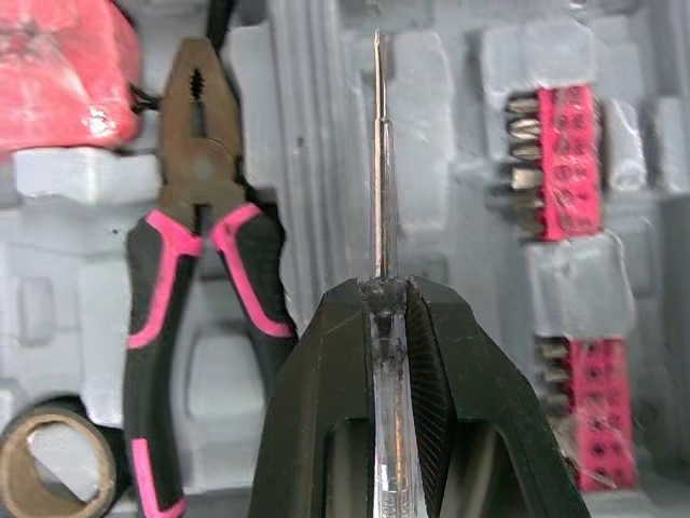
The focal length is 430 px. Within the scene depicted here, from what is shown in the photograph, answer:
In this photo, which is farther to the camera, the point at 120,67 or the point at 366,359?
the point at 120,67

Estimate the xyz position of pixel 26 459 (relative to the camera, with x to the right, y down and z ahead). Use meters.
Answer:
(-0.107, 0.068, 0.142)

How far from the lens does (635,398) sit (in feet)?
0.45

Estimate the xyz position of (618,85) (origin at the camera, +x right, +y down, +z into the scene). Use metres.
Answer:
(0.088, -0.055, 0.136)

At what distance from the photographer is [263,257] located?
0.13 m

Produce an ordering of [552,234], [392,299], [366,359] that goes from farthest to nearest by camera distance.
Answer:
[552,234]
[392,299]
[366,359]

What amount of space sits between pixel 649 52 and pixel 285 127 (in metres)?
0.12

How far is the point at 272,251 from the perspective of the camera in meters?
0.13

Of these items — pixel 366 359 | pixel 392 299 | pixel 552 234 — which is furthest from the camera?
pixel 552 234

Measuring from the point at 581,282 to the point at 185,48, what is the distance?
5.72 inches

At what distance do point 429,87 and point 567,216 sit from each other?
59mm

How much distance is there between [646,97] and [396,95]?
0.08 meters

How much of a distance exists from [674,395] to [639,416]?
0.52 inches

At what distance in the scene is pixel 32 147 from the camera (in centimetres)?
13.7

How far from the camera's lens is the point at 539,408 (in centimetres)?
6.2

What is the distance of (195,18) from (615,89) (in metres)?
0.14

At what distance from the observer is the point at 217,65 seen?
13.7 cm

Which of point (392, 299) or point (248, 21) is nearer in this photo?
point (392, 299)

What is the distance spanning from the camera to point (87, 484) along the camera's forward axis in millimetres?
142

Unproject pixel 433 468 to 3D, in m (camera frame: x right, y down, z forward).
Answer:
(0.014, 0.034, 0.068)

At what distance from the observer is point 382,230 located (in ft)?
0.38

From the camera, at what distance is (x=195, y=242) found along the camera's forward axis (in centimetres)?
13.5
